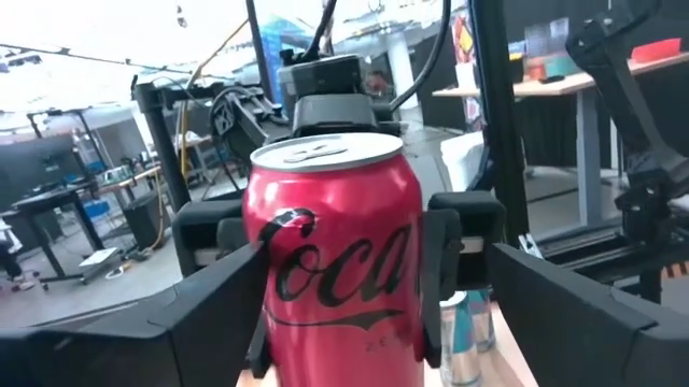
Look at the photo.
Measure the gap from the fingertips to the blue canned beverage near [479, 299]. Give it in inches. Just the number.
16.5
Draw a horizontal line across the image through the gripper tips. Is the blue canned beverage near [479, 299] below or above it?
below
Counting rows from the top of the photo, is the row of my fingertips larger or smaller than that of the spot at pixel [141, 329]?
smaller
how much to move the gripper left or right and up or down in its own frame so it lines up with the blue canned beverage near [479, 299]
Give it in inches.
6.6 right, 9.4 down
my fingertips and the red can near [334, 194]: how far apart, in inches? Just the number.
1.0
